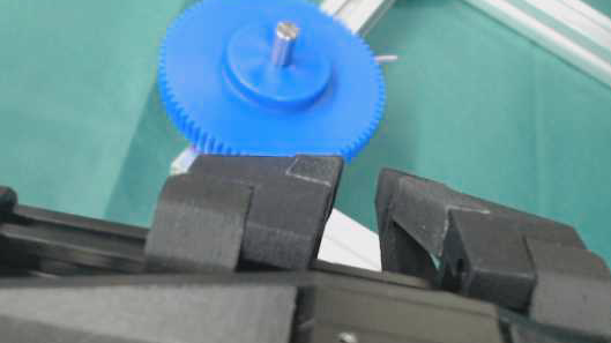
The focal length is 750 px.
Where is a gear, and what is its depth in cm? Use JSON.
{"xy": [245, 91], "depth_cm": 36.0}
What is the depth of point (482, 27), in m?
0.500
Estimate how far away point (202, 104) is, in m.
0.357
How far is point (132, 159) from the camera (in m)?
0.390
